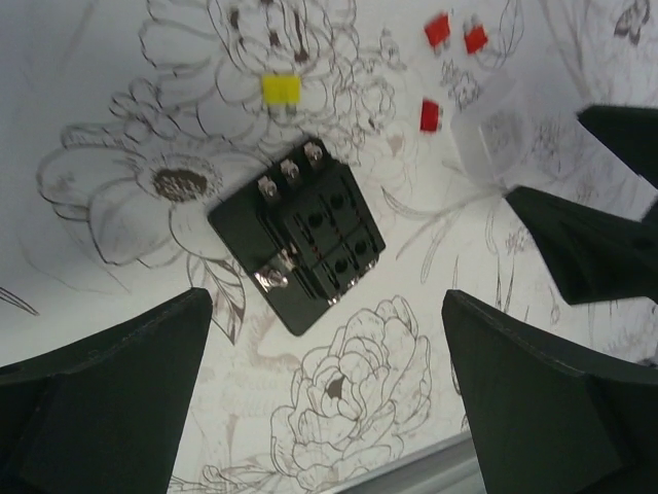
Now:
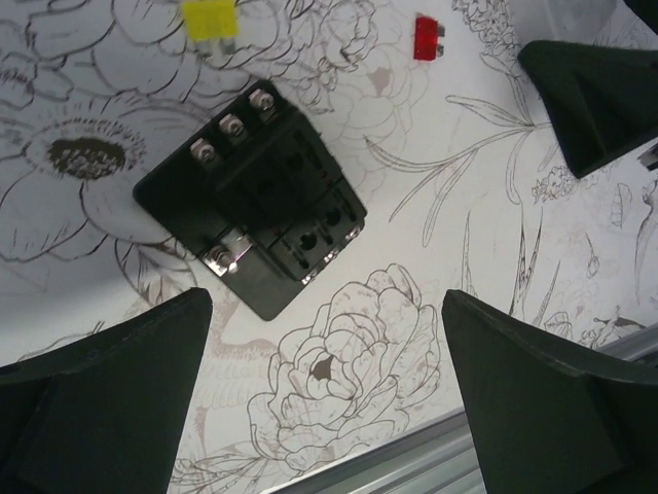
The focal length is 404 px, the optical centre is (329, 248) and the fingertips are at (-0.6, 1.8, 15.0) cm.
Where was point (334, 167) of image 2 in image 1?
[364, 208]
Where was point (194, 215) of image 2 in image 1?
[252, 238]
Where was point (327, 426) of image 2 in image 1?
[334, 446]
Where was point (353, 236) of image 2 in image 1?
[370, 267]
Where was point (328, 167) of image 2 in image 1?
[360, 207]
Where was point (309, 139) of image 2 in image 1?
[349, 184]
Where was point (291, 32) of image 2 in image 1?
[335, 103]
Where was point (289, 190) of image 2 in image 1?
[331, 223]
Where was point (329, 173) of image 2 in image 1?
[360, 212]
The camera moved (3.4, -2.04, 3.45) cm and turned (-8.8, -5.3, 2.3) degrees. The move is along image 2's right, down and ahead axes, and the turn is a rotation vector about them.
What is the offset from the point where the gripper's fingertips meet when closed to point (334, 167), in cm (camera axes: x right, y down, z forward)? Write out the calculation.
Match in image 1: (364, 208)
Lens distortion: small
Without the rotation = (364, 208) rotated by (8.8, 5.3, -2.3) degrees = (401, 141)
Parallax in x = 401 − 334 = 67 px
Pixels from centre = 401 − 329 = 72 px
Depth = (focal length × move right − pixels from centre × move ahead) ÷ parallax = (404 × 3.4 − 72 × 3.45) ÷ 67 = (1373.6 − 248.4) ÷ 67 = 1125.2 ÷ 67 = 16.8 cm
Right of the camera = (x − centre x) × depth ÷ focal length = (334 − 329) × 16.8 ÷ 404 = 0.2 cm
Down from the camera = (y − centre y) × depth ÷ focal length = (167 − 248) × 16.8 ÷ 404 = -3.4 cm
From the fingertips = (right, down, depth) − fingertips = (0.2, -3.4, 16.8) − (-0.6, 1.8, 15.0) = (0.8, -5.2, 1.8) cm
Would the fingertips close on that exact spot? no
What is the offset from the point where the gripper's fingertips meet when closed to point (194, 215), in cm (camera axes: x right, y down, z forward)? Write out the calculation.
Match in image 1: (252, 238)
Lens distortion: small
Without the rotation = (252, 238) rotated by (8.8, 5.3, -2.3) degrees = (288, 178)
Parallax in x = 288 − 194 = 94 px
Pixels from centre = 288 − 329 = -41 px
Depth = (focal length × move right − pixels from centre × move ahead) ÷ parallax = (404 × 3.4 − (-41) × 3.45) ÷ 94 = (1373.6 − (-141.45)) ÷ 94 = 1515.05 ÷ 94 = 16.1 cm
Right of the camera = (x − centre x) × depth ÷ focal length = (194 − 329) × 16.1 ÷ 404 = -5.4 cm
Down from the camera = (y − centre y) × depth ÷ focal length = (215 − 248) × 16.1 ÷ 404 = -1.3 cm
From the fingertips = (right, down, depth) − fingertips = (-5.4, -1.3, 16.1) − (-0.6, 1.8, 15.0) = (-4.8, -3.1, 1.1) cm
Would the fingertips close on that exact spot? no
